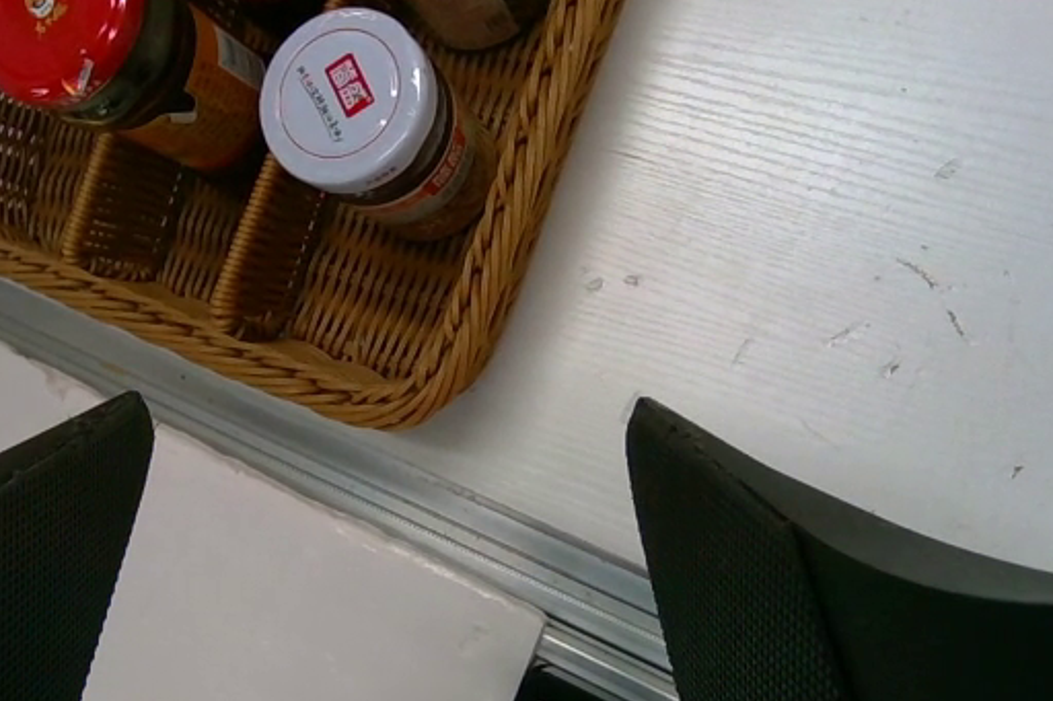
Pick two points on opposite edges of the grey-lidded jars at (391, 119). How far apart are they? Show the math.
Physical span ≈ 5.4 cm
Opposite edges: (321, 190), (439, 72)
Apparent span = √((439 - 321)² + (190 - 72)²) = 167 px
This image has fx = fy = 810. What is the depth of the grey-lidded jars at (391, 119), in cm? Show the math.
Depth = focal length · physical span / apparent span = 810 · 5.4 / 167 = 26.2 cm
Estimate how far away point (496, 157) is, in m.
0.342
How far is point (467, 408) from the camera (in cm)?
34.8
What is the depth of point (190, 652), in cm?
37.7
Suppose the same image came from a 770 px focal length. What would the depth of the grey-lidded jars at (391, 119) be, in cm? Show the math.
Depth = focal length · physical span / apparent span = 770 · 5.4 / 167 = 24.9 cm
